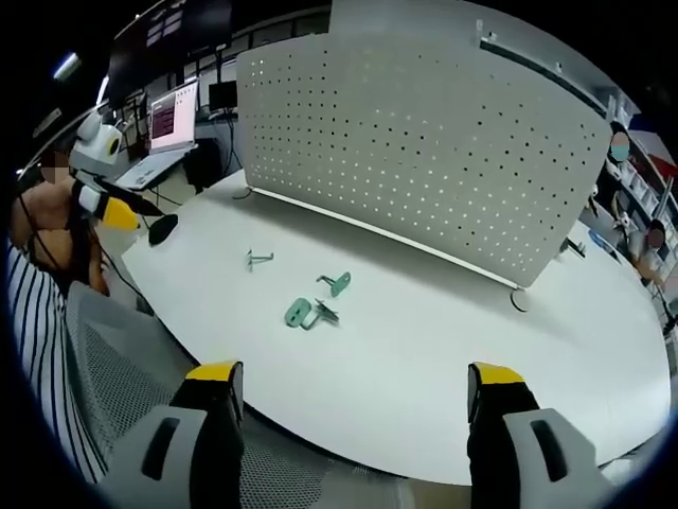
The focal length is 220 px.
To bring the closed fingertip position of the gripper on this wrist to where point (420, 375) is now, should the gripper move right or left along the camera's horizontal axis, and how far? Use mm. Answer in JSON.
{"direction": "right", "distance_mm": 74}

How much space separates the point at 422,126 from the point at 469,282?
0.912 feet

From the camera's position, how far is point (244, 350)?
25.1 centimetres

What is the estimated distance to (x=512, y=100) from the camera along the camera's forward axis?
18.5cm

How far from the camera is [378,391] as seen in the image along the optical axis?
9.12 inches

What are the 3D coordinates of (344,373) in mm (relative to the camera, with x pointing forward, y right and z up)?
(246, -9, -137)

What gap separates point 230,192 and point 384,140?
1.453ft

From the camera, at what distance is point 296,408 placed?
0.208m

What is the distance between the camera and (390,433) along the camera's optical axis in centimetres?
19.4

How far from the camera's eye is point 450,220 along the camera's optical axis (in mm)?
356

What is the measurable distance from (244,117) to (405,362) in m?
0.580

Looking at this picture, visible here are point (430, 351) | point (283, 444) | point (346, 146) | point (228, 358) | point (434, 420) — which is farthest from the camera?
point (346, 146)

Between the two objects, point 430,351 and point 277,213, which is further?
point 277,213

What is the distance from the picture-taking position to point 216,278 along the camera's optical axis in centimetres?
32.9

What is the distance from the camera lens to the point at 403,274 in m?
0.371

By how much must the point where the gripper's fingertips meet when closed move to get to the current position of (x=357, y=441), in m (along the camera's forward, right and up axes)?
(0.058, -0.006, -0.143)

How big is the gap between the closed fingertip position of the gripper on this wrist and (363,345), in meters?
0.158

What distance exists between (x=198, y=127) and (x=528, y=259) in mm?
3143

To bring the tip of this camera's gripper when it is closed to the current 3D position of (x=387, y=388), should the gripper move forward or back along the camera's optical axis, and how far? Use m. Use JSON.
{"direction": "forward", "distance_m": 0.107}

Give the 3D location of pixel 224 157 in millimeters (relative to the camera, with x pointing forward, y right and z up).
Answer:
(2059, -1467, 1177)

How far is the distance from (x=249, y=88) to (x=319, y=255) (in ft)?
1.326

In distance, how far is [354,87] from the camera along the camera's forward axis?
27.8 centimetres

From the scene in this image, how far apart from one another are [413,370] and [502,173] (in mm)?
307

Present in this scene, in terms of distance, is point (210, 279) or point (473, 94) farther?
point (210, 279)

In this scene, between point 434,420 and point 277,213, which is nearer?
point 434,420

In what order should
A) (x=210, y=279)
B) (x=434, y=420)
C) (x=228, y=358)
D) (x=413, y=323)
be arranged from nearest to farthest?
(x=434, y=420) → (x=228, y=358) → (x=413, y=323) → (x=210, y=279)

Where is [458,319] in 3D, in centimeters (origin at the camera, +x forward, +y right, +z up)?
(31.0, 16.3, -9.1)
